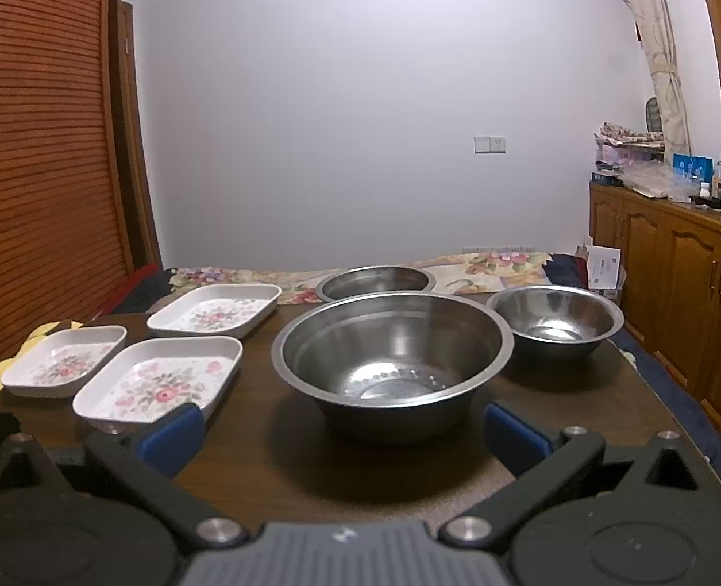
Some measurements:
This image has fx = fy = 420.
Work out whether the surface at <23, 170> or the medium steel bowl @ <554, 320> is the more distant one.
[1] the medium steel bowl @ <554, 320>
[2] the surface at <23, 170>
[2] the surface at <23, 170>
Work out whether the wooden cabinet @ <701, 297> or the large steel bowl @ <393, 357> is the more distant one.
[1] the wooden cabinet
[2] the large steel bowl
[1] the wooden cabinet
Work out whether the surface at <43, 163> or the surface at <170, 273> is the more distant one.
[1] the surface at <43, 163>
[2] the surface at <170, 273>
[2] the surface at <170, 273>
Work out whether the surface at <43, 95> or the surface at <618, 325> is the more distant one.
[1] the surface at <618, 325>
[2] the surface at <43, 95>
[2] the surface at <43, 95>
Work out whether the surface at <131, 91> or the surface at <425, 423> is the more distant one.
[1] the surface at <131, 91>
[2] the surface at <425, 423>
[1] the surface at <131, 91>
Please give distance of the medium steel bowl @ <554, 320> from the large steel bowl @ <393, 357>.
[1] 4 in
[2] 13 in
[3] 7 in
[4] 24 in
[3] 7 in
